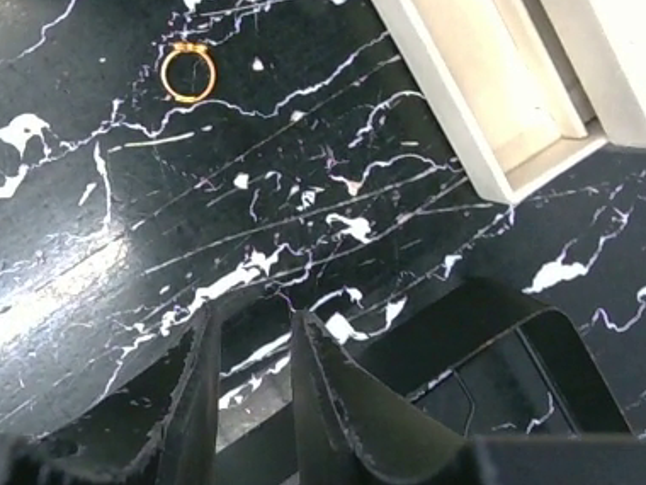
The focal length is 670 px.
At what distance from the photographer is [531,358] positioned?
300 millimetres

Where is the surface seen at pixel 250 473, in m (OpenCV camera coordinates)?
(-0.028, 0.088, 0.252)

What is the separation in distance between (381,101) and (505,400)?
0.508 feet

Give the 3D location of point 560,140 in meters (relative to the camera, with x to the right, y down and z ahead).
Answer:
(0.104, -0.045, 0.302)

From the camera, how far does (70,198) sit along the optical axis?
0.27 metres

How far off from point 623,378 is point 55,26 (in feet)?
1.01

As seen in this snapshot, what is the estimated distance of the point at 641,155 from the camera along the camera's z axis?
12.82 inches

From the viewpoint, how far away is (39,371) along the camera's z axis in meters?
0.28

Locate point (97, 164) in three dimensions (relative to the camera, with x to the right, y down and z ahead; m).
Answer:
(-0.093, -0.032, 0.268)

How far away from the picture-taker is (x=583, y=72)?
0.26 m

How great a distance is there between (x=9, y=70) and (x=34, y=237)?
2.67 inches

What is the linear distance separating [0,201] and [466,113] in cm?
19.1

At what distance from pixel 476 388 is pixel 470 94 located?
0.14m

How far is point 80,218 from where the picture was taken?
27.0 centimetres

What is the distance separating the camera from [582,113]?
29.3 cm

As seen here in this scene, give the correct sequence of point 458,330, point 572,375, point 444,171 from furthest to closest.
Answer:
1. point 444,171
2. point 572,375
3. point 458,330

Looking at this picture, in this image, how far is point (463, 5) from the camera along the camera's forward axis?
28.7 centimetres

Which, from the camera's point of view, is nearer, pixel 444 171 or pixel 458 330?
pixel 458 330

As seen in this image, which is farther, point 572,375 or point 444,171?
point 444,171

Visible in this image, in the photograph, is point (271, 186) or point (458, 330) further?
point (271, 186)

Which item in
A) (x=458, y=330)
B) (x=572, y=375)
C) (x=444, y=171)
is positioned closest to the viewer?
(x=458, y=330)

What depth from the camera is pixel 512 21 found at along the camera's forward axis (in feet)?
0.94

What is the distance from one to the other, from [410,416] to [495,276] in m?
0.24
